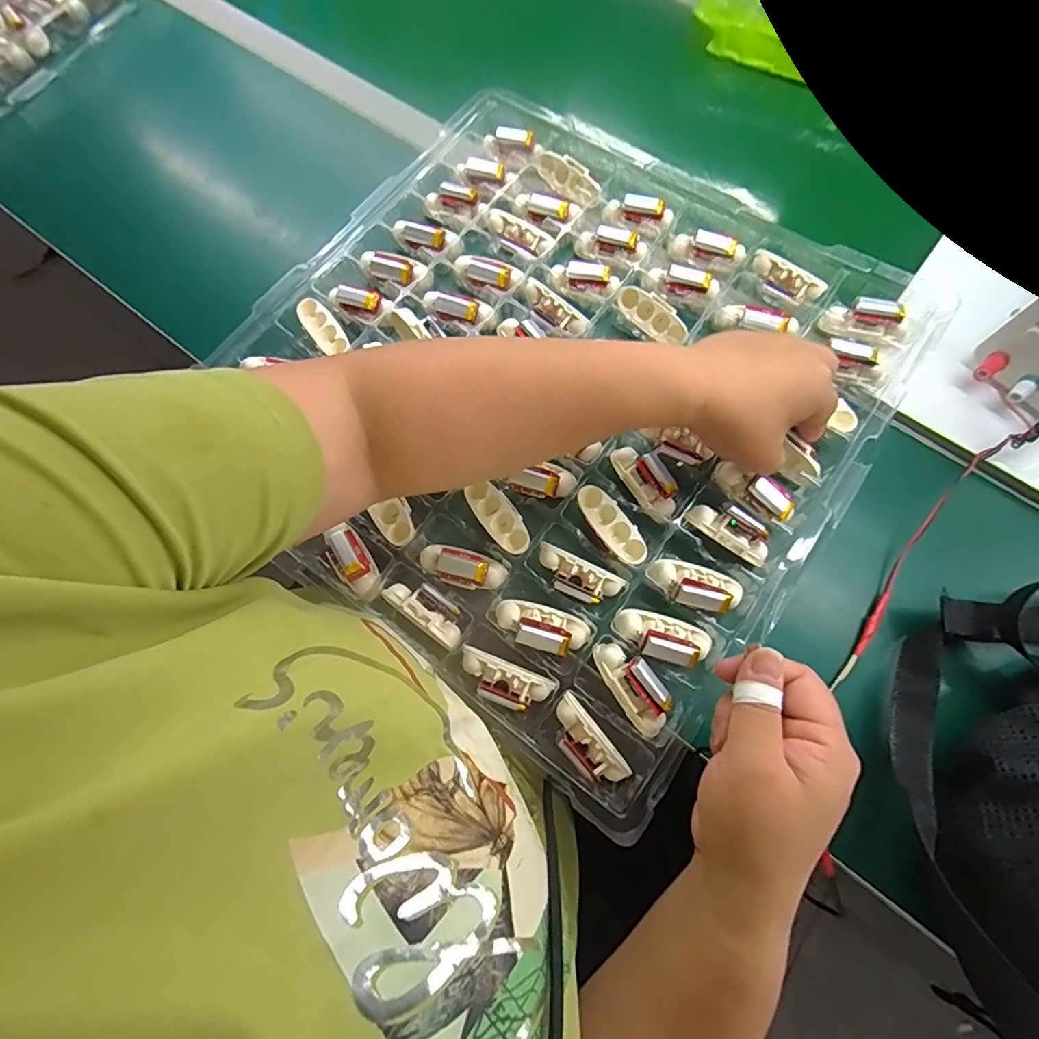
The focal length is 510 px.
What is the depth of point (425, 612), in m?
0.351
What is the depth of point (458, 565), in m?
0.354
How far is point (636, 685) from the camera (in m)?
0.324
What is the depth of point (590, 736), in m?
0.315
